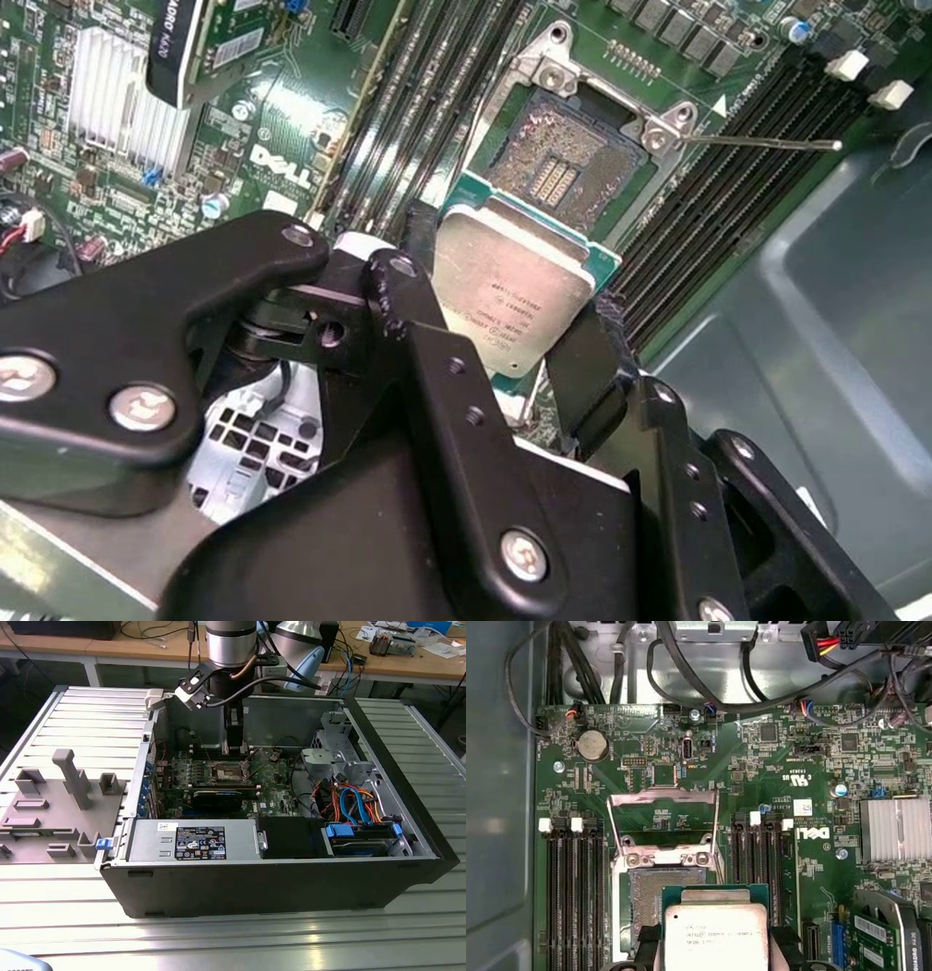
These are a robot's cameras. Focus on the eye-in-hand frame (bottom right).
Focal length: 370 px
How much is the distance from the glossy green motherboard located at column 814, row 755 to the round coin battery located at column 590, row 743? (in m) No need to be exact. roughly 0.16 metres
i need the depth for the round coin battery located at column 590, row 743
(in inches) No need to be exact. roughly 10 inches
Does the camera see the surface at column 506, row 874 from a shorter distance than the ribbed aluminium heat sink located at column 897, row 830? yes
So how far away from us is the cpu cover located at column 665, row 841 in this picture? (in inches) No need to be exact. roughly 10 inches
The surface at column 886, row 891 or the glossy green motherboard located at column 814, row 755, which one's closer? the surface at column 886, row 891
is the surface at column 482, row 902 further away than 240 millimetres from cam no
